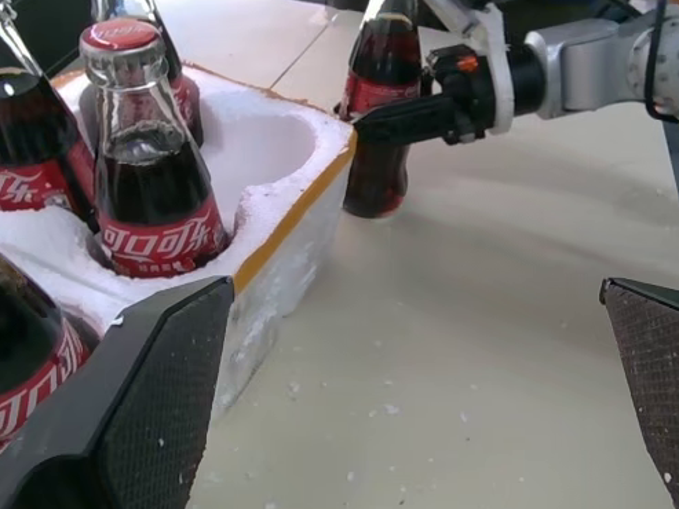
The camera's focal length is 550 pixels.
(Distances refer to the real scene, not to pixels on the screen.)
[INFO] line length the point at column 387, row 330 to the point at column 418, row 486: 9.6 cm
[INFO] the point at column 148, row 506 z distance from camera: 6.7 cm
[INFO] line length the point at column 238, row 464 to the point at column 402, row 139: 21.4 cm
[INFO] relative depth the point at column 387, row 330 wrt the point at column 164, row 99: 12.5 cm
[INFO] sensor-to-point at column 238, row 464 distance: 27.2 cm
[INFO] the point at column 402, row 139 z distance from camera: 34.9 cm
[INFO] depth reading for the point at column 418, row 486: 26.8 cm
